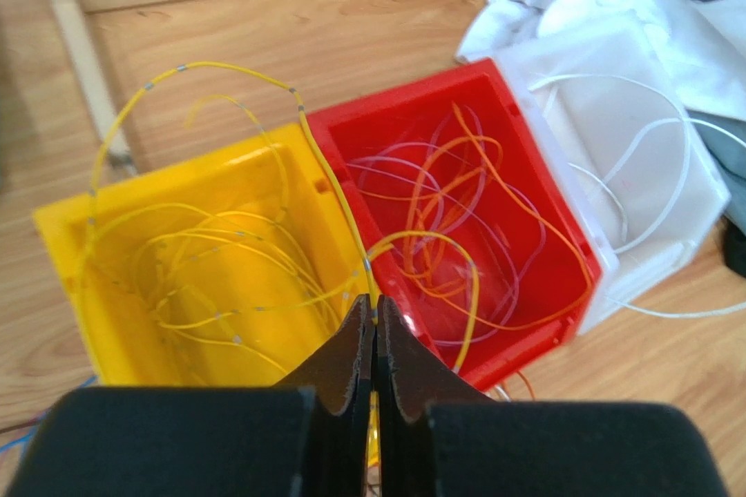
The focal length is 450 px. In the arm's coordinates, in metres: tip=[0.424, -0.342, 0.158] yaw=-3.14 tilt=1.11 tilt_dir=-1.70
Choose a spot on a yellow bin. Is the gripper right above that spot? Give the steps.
Yellow bin: at (65, 270)
Going straight down, the gripper lands at: (317, 329)
Gap right in the picture ≈ -0.114 m
Gap up in the picture ≈ 0.017 m
Picture right, in the arm's axes = (cos(yaw), sin(yaw)) = (cos(-3.14), sin(-3.14)) = (-1.000, -0.002)
Picture up, in the arm's axes = (-sin(yaw), cos(yaw)) = (0.002, -1.000)
Move = gap right × picture right + gap up × picture up = -0.114 × (-1.000, -0.002) + 0.017 × (0.002, -1.000) = (0.114, -0.017) m
New position = tip + move = (0.424, -0.342) + (0.114, -0.017) = (0.538, -0.359) m
Distance to move = √(0.114² + (-0.017)²) = 0.115 m
Lined up (within 0.02 m)? 0.115 ≥ 0.02, so no
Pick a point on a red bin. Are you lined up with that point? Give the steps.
Red bin: at (541, 208)
Going straight down, the gripper lands at: (317, 329)
Gap right in the picture ≈ 0.116 m
Gap up in the picture ≈ 0.070 m
Picture right, in the arm's axes = (cos(yaw), sin(yaw)) = (cos(-3.14), sin(-3.14)) = (-1.000, -0.002)
Picture up, in the arm's axes = (-sin(yaw), cos(yaw)) = (0.002, -1.000)
Move = gap right × picture right + gap up × picture up = 0.116 × (-1.000, -0.002) + 0.070 × (0.002, -1.000) = (-0.116, -0.070) m
New position = tip + move = (0.424, -0.342) + (-0.116, -0.070) = (0.308, -0.412) m
Distance to move = √((-0.116)² + (-0.070)²) = 0.135 m
Lined up (within 0.02 m)? 0.135 ≥ 0.02, so no
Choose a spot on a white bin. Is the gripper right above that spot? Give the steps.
White bin: at (655, 187)
Going straight down, the gripper lands at: (317, 329)
Gap right in the picture ≈ 0.238 m
Gap up in the picture ≈ 0.108 m
Picture right, in the arm's axes = (cos(yaw), sin(yaw)) = (cos(-3.14), sin(-3.14)) = (-1.000, -0.002)
Picture up, in the arm's axes = (-sin(yaw), cos(yaw)) = (0.002, -1.000)
Move = gap right × picture right + gap up × picture up = 0.238 × (-1.000, -0.002) + 0.108 × (0.002, -1.000) = (-0.238, -0.108) m
New position = tip + move = (0.424, -0.342) + (-0.238, -0.108) = (0.186, -0.450) m
Distance to move = √((-0.238)² + (-0.108)²) = 0.261 m
Lined up (within 0.02 m)? 0.261 ≥ 0.02, so no
